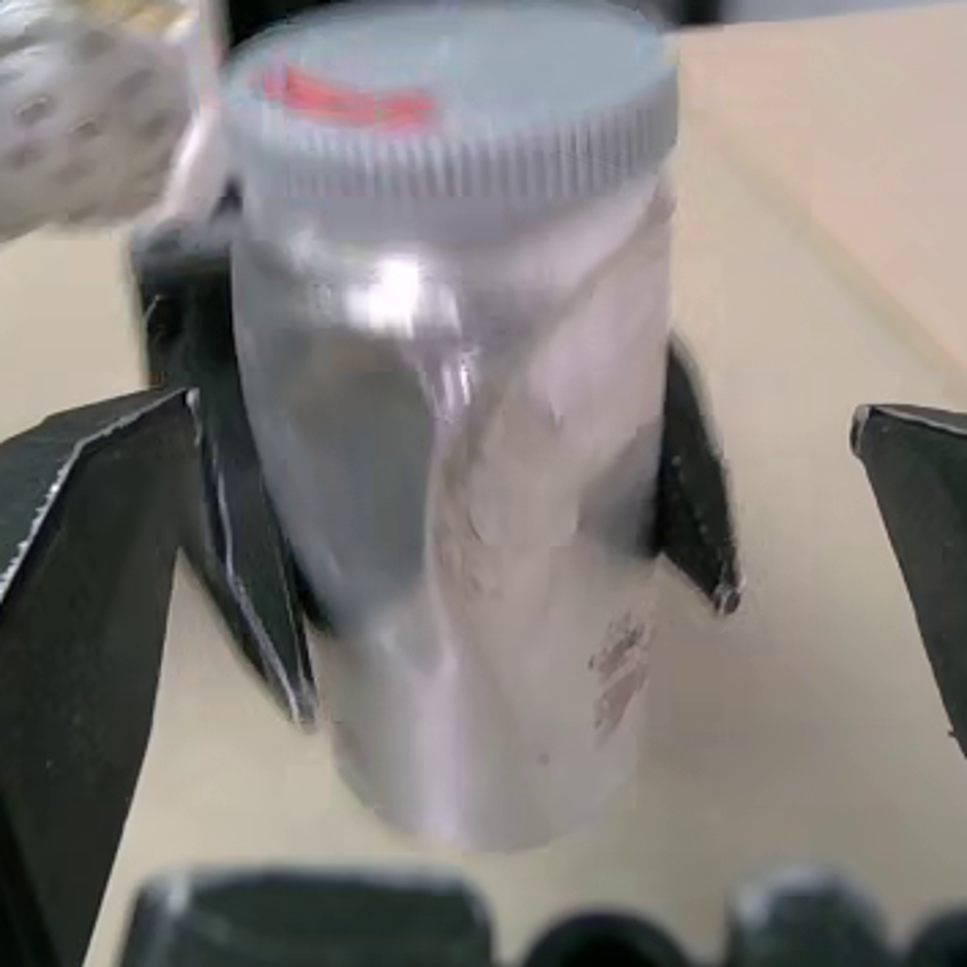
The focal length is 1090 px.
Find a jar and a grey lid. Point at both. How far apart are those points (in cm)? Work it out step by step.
Jar: pixel (452, 258), depth ≈ 9.5 cm
Grey lid: pixel (402, 129), depth ≈ 9.4 cm
Offset in the image plane ≈ 1.2 cm
Depth offset = 9.5 - 9.4 = 0.1 cm
Total distance = √(offset in the image plane² + depth offset²) = √(1.2² + 0.1²) = 1.2 cm
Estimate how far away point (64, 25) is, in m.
0.231
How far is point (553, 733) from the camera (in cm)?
12.9
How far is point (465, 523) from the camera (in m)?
0.111
